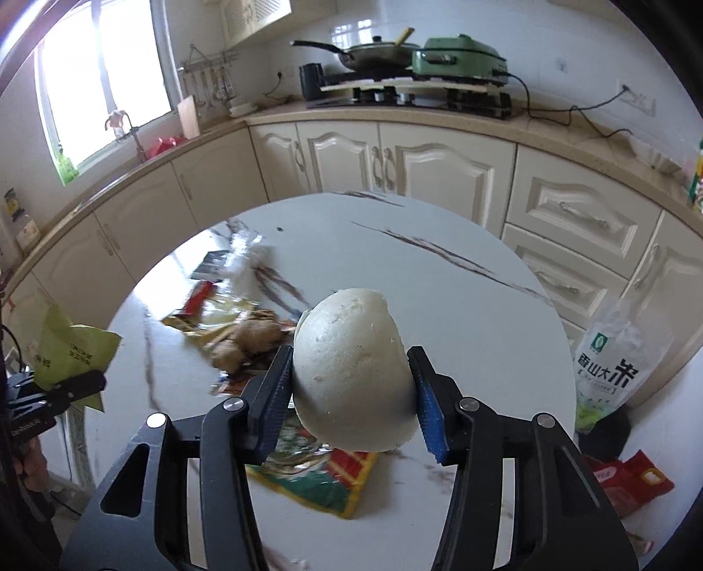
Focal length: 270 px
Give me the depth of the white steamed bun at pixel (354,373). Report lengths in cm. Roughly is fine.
9 centimetres
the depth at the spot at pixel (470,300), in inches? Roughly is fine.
9 inches
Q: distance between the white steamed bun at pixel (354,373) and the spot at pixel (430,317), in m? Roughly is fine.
0.16 metres
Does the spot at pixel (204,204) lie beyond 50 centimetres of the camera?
yes
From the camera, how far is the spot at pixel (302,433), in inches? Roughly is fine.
7 inches
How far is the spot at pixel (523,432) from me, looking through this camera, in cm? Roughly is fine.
6 centimetres
